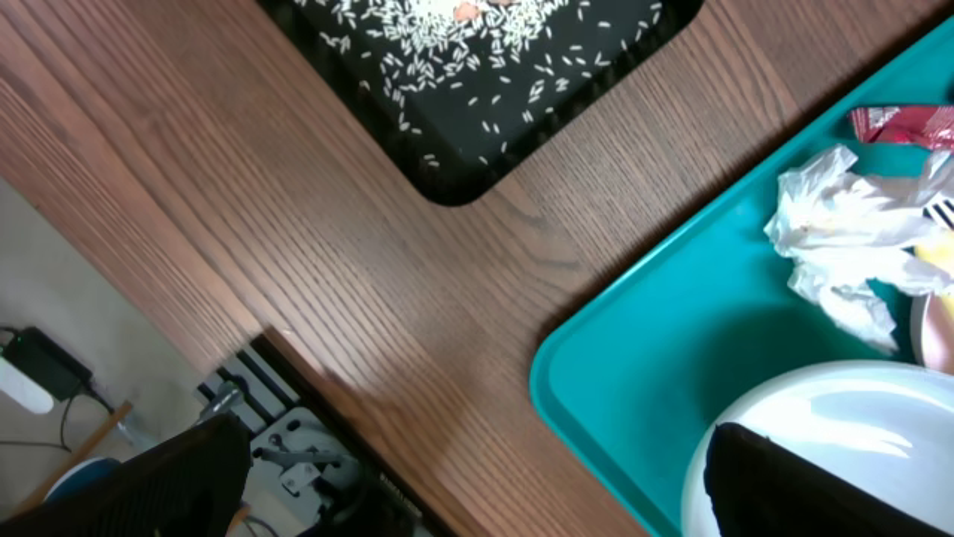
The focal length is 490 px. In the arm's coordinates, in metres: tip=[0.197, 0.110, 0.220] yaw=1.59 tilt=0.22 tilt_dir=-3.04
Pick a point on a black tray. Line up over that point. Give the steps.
Black tray: at (452, 157)
Spot straight below the gripper: (484, 238)
Offset right in the image ~ -0.020 m
Offset up in the image ~ 0.051 m
Image right, in the arm's axes = (cos(yaw), sin(yaw)) = (cos(1.59), sin(1.59)) = (-0.019, 1.000)
Image up, in the arm's axes = (-sin(yaw), cos(yaw)) = (-1.000, -0.019)
Move = offset right * image right + offset up * image up = -0.020 * (-0.019, 1.000) + 0.051 * (-1.000, -0.019) = (-0.051, -0.021) m
Goal = tip + move = (0.197, 0.110) + (-0.051, -0.021) = (0.146, 0.089) m
Length of the move = sqrt((-0.051)**2 + (-0.021)**2) = 0.055 m
Lined up before moving (within 0.02 m)? 0.055 >= 0.02, so no
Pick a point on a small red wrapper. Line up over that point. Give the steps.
Small red wrapper: at (918, 126)
Spot straight below the gripper: (484, 238)
Offset right in the image ~ 0.251 m
Offset up in the image ~ 0.071 m
Image right, in the arm's axes = (cos(yaw), sin(yaw)) = (cos(1.59), sin(1.59)) = (-0.019, 1.000)
Image up, in the arm's axes = (-sin(yaw), cos(yaw)) = (-1.000, -0.019)
Move = offset right * image right + offset up * image up = 0.251 * (-0.019, 1.000) + 0.071 * (-1.000, -0.019) = (-0.076, 0.250) m
Goal = tip + move = (0.197, 0.110) + (-0.076, 0.250) = (0.121, 0.360) m
Length of the move = sqrt((-0.076)**2 + 0.250**2) = 0.261 m
Lined up before moving (within 0.02 m)? 0.261 >= 0.02, so no
